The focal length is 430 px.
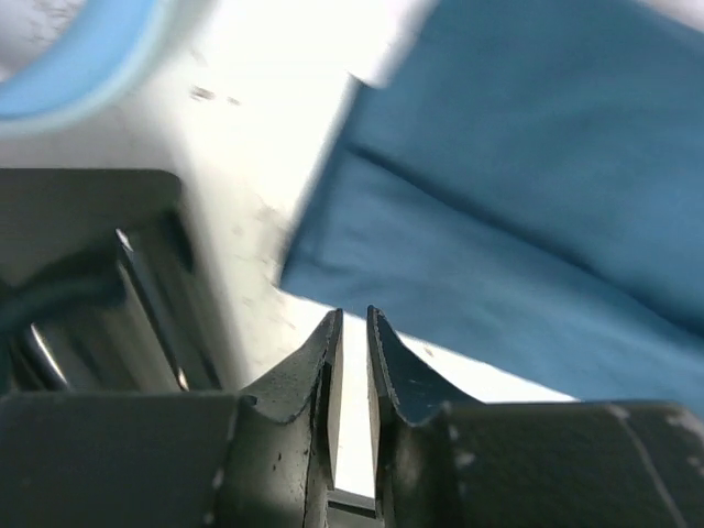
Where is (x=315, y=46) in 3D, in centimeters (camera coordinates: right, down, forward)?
(-1.9, -9.5, 18.6)

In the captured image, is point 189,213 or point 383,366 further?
point 189,213

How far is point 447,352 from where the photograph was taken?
29.5cm

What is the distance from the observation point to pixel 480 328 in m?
0.28

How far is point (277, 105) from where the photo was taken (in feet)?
0.67

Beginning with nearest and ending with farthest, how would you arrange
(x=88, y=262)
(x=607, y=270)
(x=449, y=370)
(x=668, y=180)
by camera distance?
(x=88, y=262)
(x=668, y=180)
(x=607, y=270)
(x=449, y=370)

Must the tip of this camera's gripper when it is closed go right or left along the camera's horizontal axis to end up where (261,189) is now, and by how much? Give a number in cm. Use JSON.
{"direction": "left", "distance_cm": 5.0}

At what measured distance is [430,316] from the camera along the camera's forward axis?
276 millimetres

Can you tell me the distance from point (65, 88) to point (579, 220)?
0.24 m

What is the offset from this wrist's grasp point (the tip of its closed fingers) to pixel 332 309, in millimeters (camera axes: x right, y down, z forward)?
(-15, 9, 127)

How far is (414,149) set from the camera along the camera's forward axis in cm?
21.0

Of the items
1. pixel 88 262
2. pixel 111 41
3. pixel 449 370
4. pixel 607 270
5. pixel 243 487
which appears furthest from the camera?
pixel 449 370

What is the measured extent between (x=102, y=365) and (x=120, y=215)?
0.07 m

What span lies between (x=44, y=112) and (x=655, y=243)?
0.29m

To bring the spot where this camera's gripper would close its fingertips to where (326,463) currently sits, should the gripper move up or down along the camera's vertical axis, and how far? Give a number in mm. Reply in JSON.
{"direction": "down", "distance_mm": 24}

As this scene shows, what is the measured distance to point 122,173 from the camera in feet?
0.73

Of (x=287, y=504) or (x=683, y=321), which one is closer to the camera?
(x=287, y=504)

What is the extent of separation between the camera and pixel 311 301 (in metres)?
0.27

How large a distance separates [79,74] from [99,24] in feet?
0.06

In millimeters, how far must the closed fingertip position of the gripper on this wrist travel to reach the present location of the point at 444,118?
110

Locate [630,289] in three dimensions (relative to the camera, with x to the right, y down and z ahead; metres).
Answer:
(0.158, 0.014, 0.248)

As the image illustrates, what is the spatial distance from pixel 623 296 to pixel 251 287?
22.4 cm

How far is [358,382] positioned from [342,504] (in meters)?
0.20

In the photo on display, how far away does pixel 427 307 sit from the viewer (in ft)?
0.89

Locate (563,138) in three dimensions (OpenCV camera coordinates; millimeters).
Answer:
(97, -60, 202)

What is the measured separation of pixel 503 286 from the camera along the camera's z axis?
0.26 m
